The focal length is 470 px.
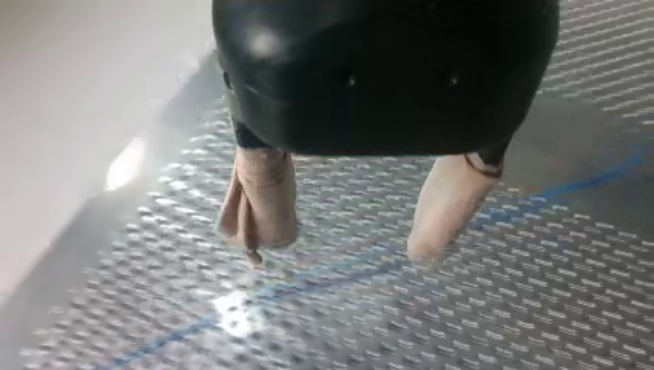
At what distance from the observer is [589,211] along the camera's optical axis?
17.04 inches

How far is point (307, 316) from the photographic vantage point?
15.53 inches

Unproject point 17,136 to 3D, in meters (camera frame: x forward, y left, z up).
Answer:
(0.500, 0.335, 0.067)

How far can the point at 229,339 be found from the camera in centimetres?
38.8

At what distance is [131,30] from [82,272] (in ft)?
1.030

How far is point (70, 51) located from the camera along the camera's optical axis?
0.558 metres

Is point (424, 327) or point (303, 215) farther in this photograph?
point (303, 215)

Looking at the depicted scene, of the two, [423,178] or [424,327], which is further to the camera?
[423,178]

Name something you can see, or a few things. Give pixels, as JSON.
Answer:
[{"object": "blue cable", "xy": [346, 279]}]

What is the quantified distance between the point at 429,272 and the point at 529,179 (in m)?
0.140

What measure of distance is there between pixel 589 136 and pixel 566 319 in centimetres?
19.7

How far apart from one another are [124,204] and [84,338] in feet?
0.420

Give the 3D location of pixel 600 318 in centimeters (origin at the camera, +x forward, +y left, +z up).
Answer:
(38.5, -22.0, -9.7)

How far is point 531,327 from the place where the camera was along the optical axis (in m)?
0.384

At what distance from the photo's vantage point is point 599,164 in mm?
458

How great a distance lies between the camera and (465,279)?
406mm

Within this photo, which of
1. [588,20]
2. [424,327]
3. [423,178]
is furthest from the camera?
[588,20]

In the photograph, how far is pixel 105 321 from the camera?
40.0cm
